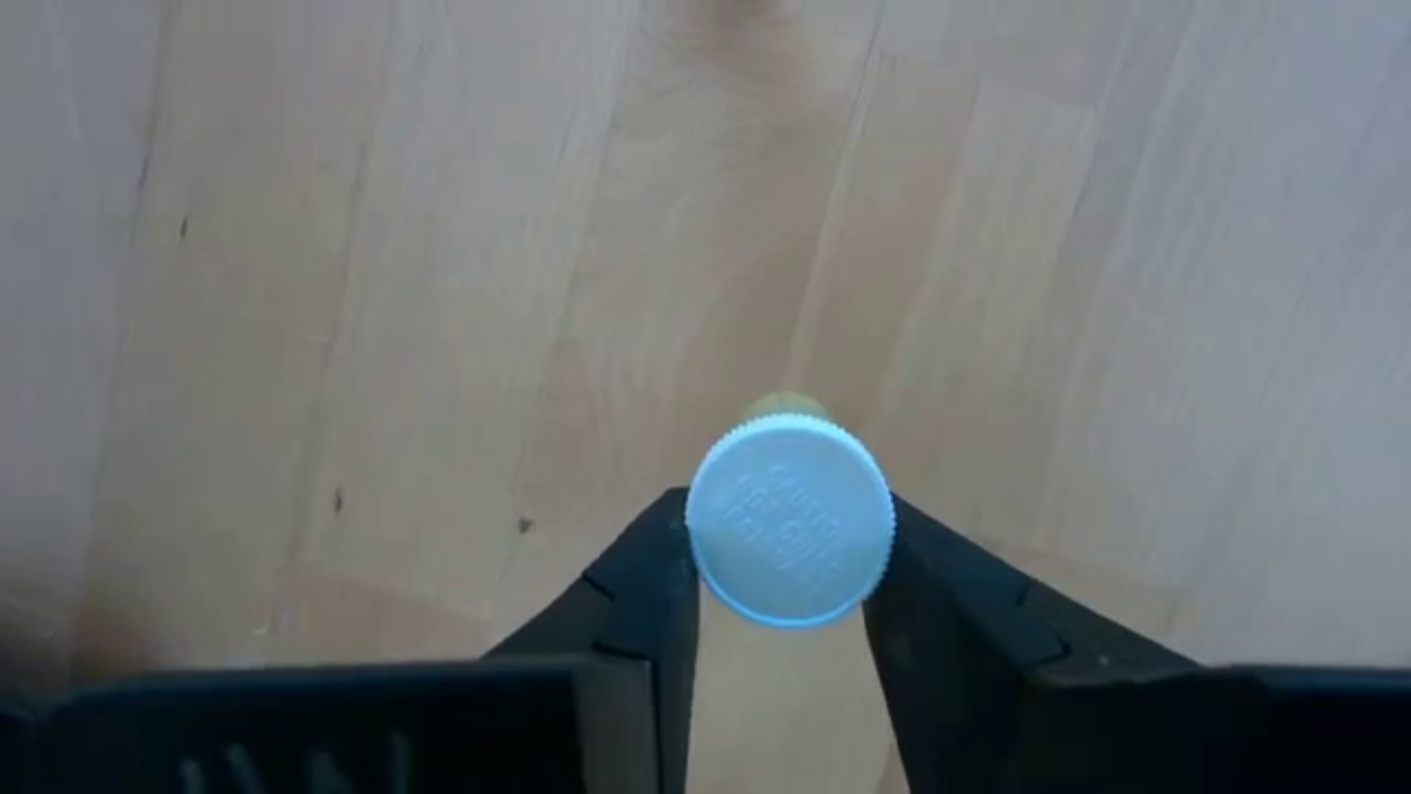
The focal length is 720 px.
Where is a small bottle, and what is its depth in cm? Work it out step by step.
Position in the image: (788, 526)
Opposite edges: (712, 446), (867, 594)
Size in the image = √((867 − 712)² + (594 − 446)²) = 214 px
True size ≈ 2.5 cm
Depth = focal length × true size / size in the image = 720 × 2.5 / 214 = 8.4 cm
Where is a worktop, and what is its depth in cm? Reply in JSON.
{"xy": [331, 263], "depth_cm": 13.1}
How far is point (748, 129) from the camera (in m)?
0.127
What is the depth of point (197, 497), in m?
0.139
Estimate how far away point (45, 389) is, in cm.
13.5
